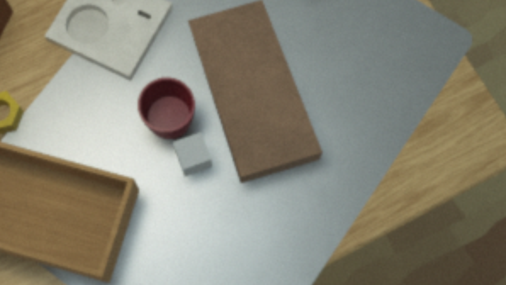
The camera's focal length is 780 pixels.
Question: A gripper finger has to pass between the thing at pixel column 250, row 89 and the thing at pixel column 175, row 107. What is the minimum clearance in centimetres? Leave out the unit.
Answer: 2.4

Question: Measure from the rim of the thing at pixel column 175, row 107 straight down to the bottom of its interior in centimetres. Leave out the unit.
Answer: 3.9

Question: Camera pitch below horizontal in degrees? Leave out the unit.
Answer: 73

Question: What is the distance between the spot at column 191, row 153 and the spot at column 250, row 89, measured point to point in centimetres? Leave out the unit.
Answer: 9.8

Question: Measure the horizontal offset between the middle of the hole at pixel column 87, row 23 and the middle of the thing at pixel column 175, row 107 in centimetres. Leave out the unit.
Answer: 13.7

